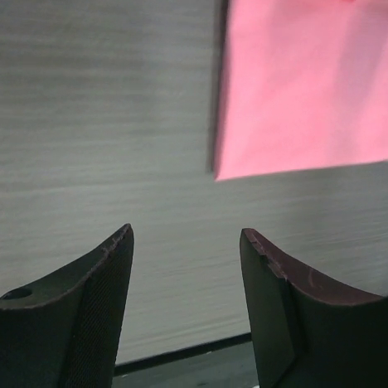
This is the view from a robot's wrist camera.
So is the pink t-shirt near x=320, y=81 left of the fingers, or right of them?
=> right
The pink t-shirt near x=320, y=81: still ahead of the fingertips after they advance 20 cm in the direction they face?
=> no
